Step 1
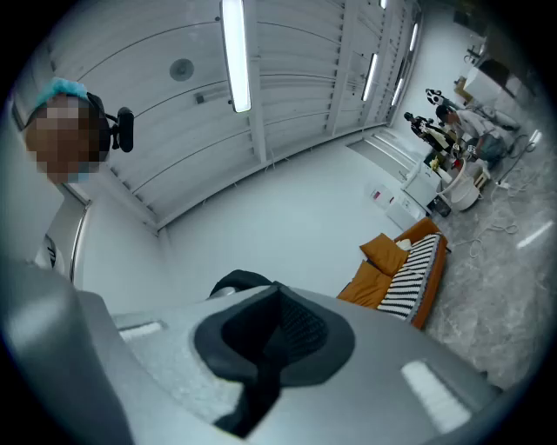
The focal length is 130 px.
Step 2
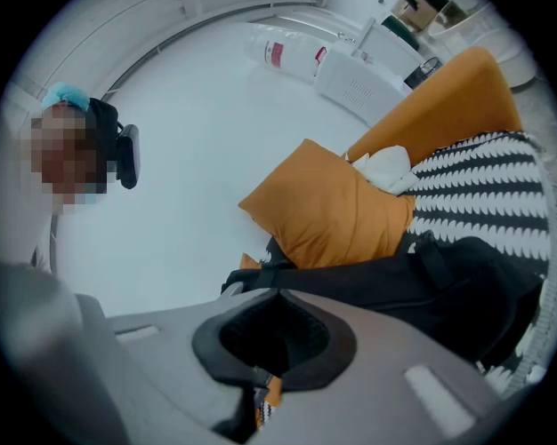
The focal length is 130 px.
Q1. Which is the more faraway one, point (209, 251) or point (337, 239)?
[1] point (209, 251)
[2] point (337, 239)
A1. 1

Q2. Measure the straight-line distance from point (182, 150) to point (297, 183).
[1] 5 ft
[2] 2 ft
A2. 2

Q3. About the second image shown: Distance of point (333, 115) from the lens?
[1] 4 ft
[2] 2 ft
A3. 2

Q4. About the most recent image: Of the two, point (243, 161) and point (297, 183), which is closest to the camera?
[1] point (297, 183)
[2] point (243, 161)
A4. 1

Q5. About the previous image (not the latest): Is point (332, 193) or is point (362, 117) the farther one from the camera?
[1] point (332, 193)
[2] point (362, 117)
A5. 2

